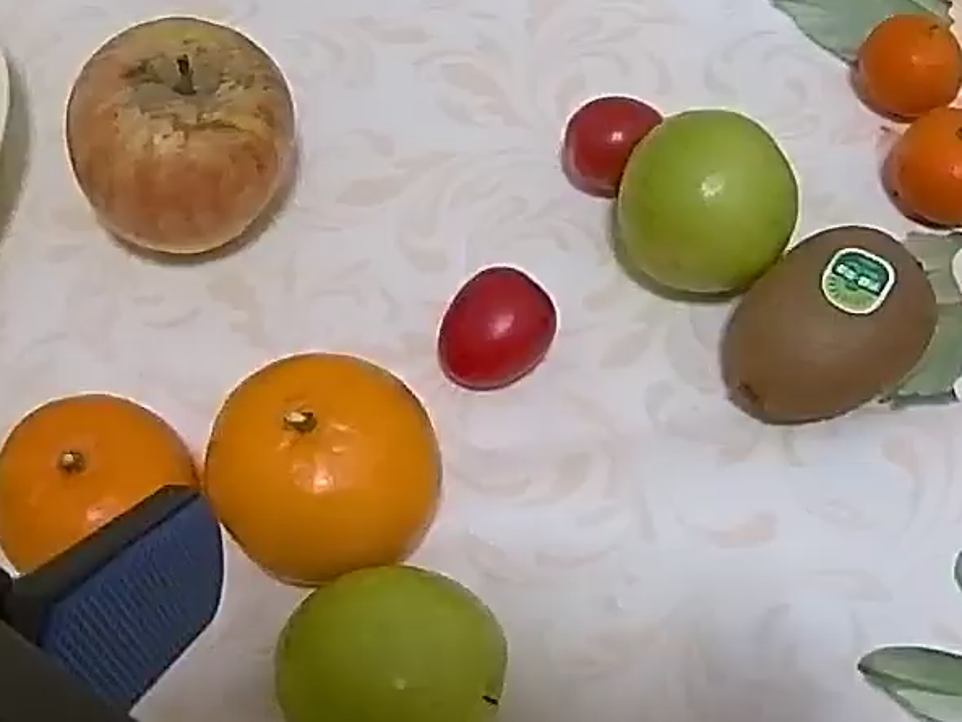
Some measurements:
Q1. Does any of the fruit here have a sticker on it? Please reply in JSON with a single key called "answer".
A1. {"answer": "yes"}

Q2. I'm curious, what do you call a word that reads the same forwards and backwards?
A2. A word that reads the same in both directions is called a palindrome.

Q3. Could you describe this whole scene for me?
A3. Various round fruits are scattered over a pale surface with a faint swirling leaf pattern. There are orange, green and red fruits, along with a reddish-yellow apple and a brown kiwi. A dark gripper part with a ridged blue pad reaches in from the lower left.

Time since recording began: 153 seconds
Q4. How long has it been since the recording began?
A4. It has been 153 seconds since the recording began.

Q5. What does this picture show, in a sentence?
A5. It shows an assortment of colourful fruit spread out on a light patterned surface, with part of a gripper in the corner.

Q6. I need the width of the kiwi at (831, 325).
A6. 0.066 m.

